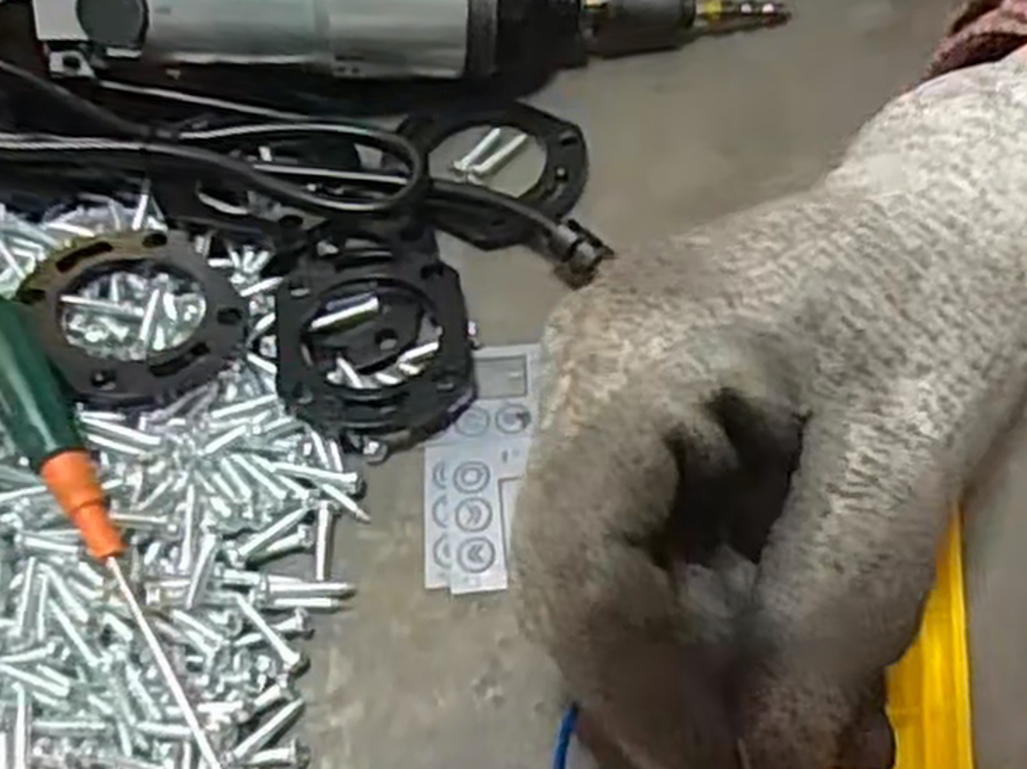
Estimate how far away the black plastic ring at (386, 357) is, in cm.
28.9
